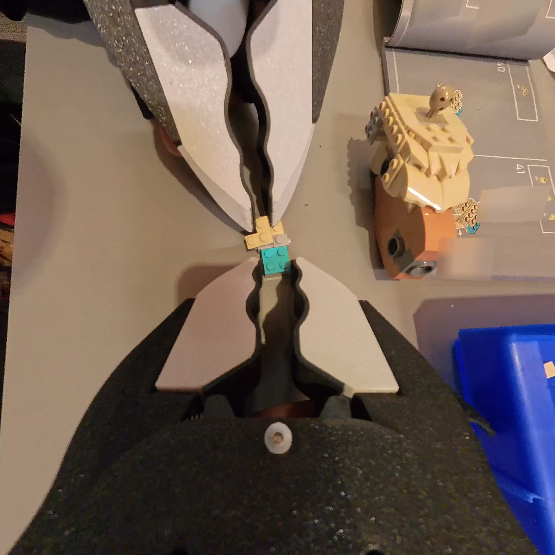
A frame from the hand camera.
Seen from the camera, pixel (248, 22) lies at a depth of 4.0 inches.
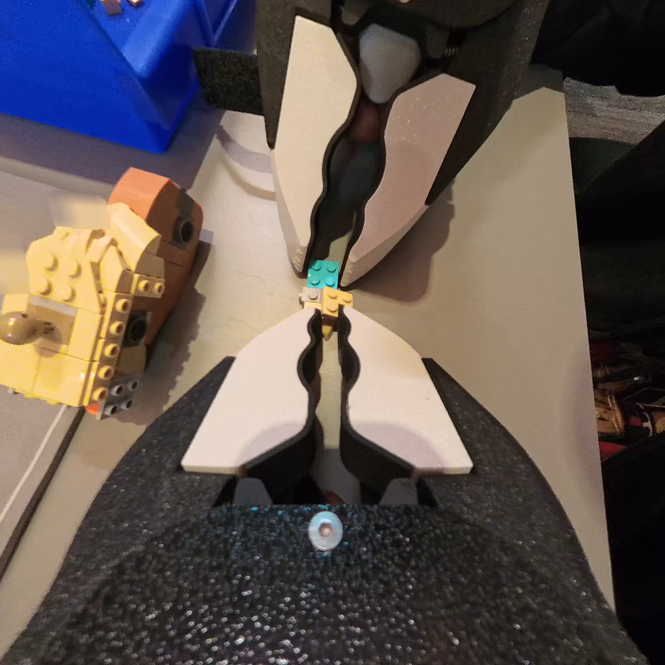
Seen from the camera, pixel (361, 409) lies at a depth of 3.0 inches.
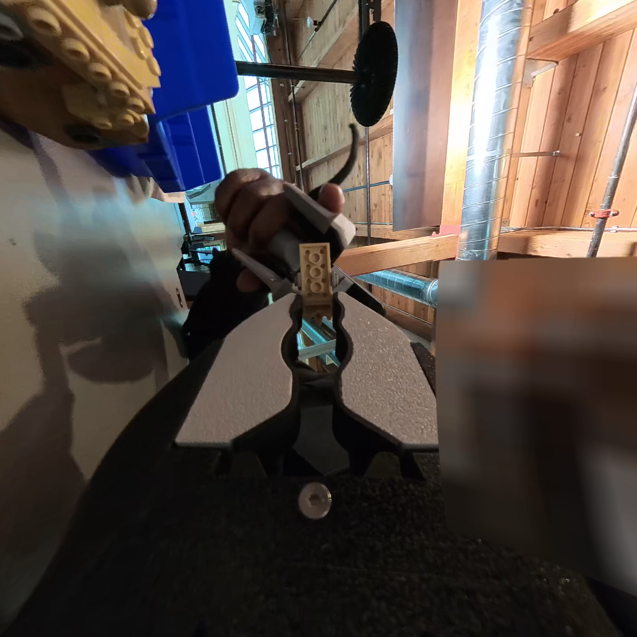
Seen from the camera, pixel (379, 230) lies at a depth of 146.6 inches.
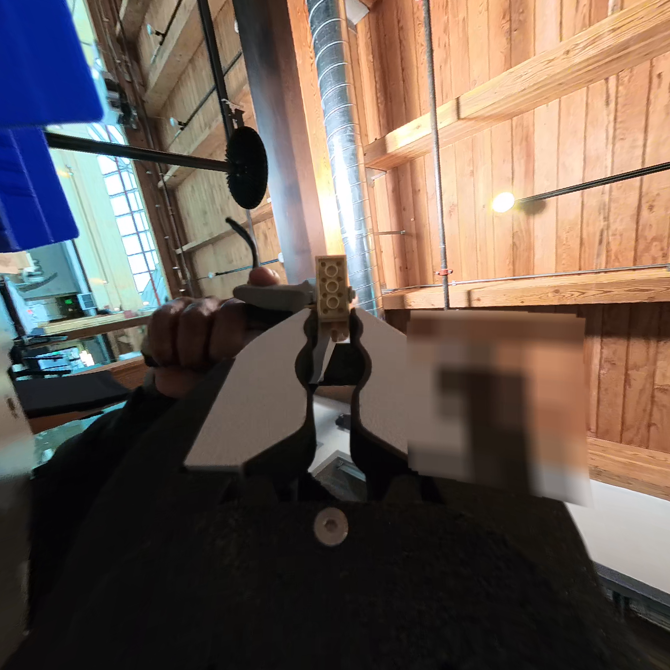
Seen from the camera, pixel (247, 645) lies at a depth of 1.5 inches.
